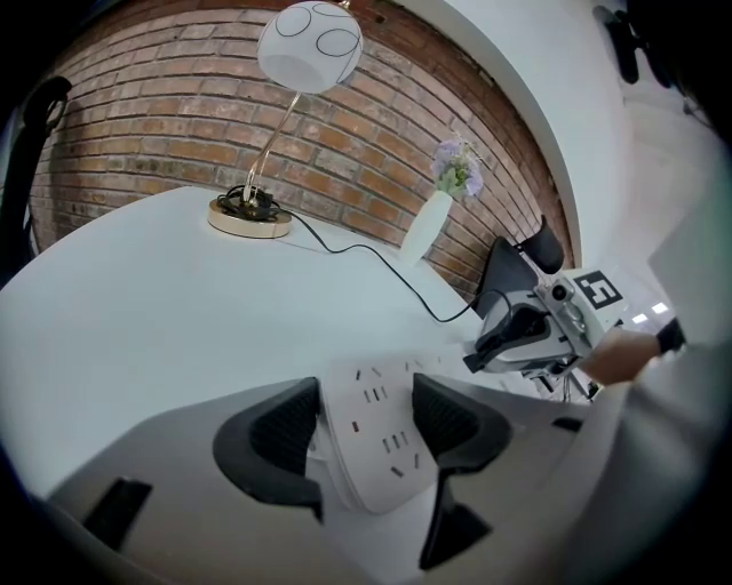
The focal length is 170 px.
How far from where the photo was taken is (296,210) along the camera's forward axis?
44.0cm

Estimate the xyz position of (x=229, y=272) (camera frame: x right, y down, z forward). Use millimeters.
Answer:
(-149, -21, 159)

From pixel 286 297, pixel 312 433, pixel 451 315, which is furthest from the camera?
pixel 451 315

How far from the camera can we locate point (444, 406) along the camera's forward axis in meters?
0.061

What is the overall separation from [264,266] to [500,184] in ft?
2.719

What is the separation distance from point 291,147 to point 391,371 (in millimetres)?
521

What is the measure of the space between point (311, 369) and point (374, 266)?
0.853 ft

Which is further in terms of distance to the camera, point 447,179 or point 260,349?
point 447,179

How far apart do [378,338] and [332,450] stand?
0.122 meters

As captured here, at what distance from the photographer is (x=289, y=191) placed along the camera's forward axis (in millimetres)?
405

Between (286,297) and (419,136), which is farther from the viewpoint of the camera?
(419,136)

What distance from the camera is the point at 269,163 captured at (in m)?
0.348

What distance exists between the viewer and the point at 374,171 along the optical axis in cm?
42.6

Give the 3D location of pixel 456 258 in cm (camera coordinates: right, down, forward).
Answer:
(39.1, -14.4, 68.9)

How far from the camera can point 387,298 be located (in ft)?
0.858

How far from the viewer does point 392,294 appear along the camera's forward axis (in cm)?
28.2

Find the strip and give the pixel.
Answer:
(372, 447)

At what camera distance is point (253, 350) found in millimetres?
111
